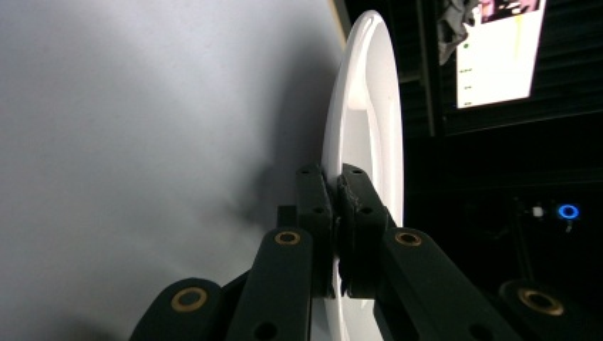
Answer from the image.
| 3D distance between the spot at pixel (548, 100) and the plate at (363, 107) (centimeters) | 199.5 |
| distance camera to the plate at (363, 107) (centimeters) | 21.5 |
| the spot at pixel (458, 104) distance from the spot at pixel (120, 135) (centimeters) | 191.1 |
